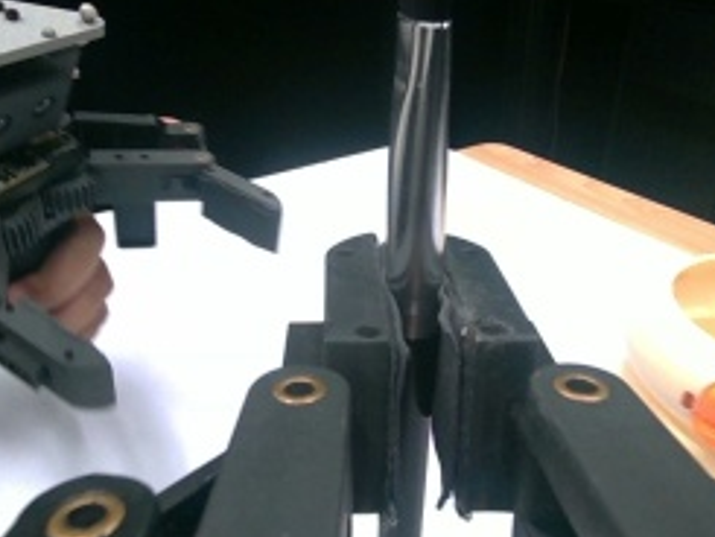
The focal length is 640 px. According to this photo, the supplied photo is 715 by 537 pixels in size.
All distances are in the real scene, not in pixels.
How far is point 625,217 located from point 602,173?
107.7cm

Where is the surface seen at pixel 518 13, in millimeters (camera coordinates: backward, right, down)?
(-1420, 363, -579)

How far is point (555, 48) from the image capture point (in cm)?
145.0

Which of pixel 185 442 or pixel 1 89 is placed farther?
pixel 185 442

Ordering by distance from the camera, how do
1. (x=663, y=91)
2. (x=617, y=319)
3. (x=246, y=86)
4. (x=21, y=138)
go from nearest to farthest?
(x=21, y=138), (x=617, y=319), (x=246, y=86), (x=663, y=91)

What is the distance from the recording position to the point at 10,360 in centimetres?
19.0

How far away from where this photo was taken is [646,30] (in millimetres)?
1367

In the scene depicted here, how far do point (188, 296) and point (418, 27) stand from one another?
0.370 m

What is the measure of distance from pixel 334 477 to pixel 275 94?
1.157 m

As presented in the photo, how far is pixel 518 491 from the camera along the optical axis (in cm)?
7.8

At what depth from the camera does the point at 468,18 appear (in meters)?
1.409

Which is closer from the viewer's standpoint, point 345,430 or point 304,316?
point 345,430

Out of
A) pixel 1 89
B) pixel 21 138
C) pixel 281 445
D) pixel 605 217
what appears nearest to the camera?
pixel 281 445

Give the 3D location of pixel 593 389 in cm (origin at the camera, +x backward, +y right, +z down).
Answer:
(-7.2, 2.6, 1.4)

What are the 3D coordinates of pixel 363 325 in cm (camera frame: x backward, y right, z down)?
(-8.0, 0.1, 0.7)

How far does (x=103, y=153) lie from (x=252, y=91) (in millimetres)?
903

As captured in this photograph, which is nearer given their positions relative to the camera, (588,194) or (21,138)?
(21,138)

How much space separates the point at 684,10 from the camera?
1.118m

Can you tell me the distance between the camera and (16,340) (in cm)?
18.8

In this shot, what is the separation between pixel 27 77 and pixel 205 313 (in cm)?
20.6

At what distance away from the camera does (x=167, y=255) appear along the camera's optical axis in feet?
1.544

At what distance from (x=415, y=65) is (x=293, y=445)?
47 mm

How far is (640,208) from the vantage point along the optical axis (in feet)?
1.860
